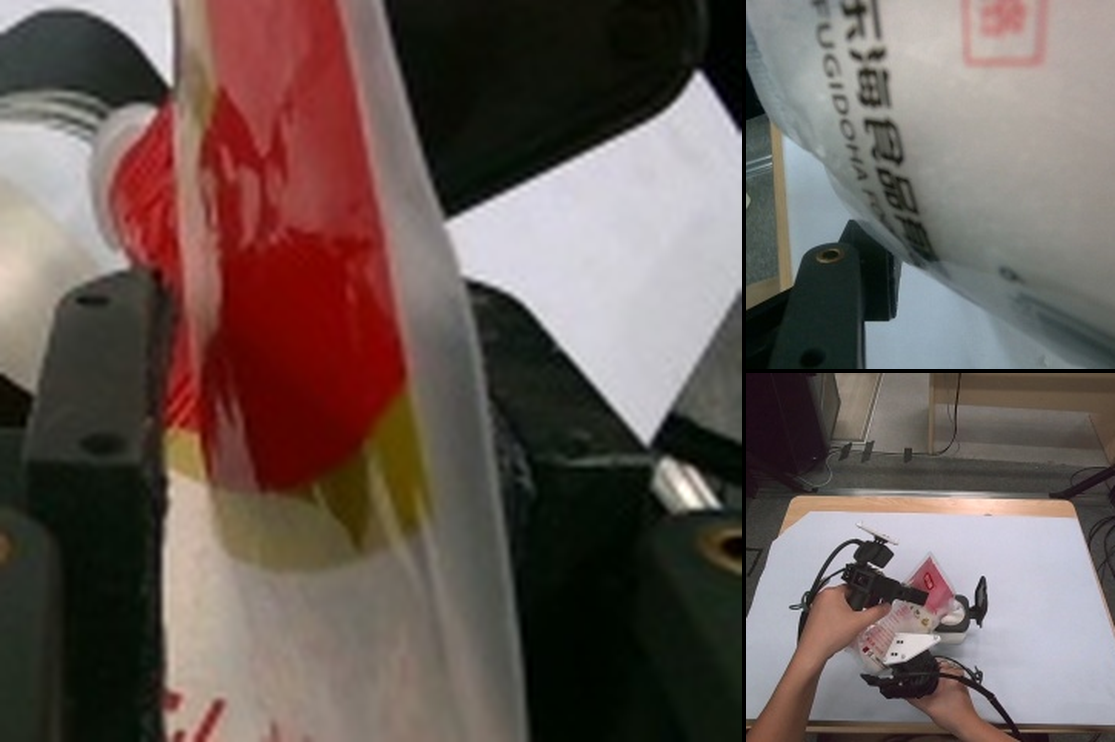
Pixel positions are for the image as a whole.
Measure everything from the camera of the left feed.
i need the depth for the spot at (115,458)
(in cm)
7.9 cm.

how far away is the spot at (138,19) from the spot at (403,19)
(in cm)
15.3 cm

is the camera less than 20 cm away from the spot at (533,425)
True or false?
true

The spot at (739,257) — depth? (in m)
The depth is 0.484 m.

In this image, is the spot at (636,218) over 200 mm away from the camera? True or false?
true

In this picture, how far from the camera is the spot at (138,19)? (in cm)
Close to 31.6 cm.

